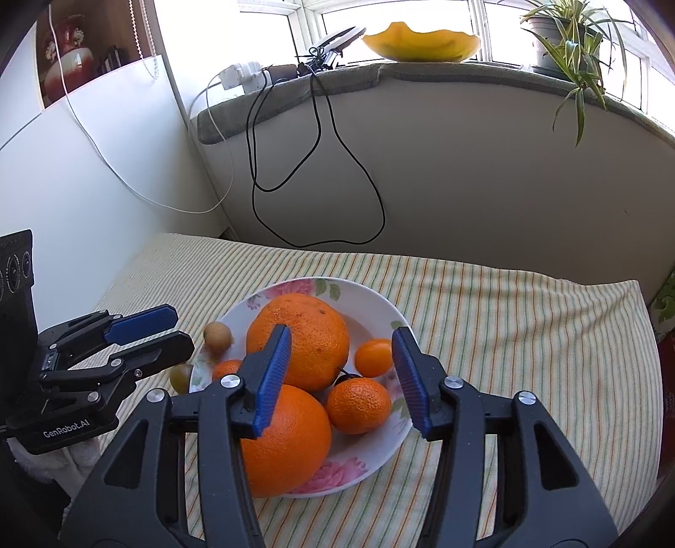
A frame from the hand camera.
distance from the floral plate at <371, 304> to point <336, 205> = 0.32 m
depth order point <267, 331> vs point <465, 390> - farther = Point <267, 331>
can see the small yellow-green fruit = True
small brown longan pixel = <217, 335>
